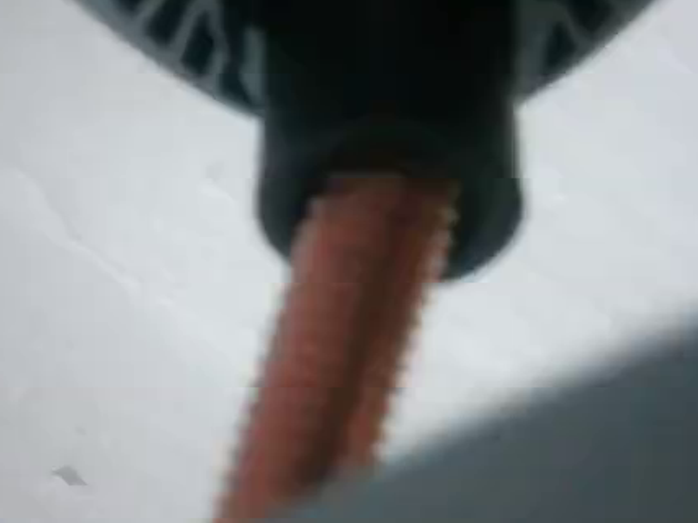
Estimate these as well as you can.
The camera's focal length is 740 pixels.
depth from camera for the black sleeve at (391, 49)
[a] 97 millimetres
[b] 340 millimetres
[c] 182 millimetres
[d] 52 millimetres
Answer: d
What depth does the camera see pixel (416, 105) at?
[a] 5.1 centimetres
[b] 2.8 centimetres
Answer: a
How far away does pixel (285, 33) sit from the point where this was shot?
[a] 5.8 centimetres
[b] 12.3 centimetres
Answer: a
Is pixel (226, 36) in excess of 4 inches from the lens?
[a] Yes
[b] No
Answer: b
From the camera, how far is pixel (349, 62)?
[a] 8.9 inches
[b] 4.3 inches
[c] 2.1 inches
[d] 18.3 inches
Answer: c
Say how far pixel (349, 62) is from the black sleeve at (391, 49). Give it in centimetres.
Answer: 0.3 centimetres
